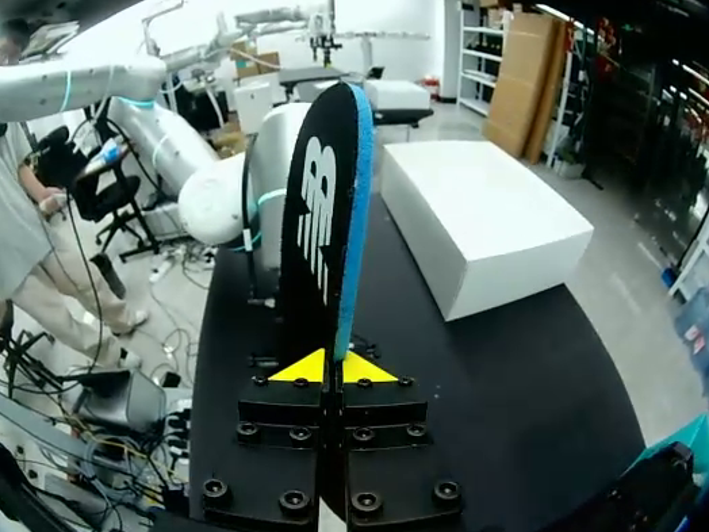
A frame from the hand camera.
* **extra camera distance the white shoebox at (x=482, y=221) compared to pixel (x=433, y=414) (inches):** 2
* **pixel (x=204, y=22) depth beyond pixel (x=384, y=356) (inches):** 86
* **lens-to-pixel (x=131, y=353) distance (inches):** 42
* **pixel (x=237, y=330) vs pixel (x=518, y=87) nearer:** pixel (x=237, y=330)
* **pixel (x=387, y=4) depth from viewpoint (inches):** 116
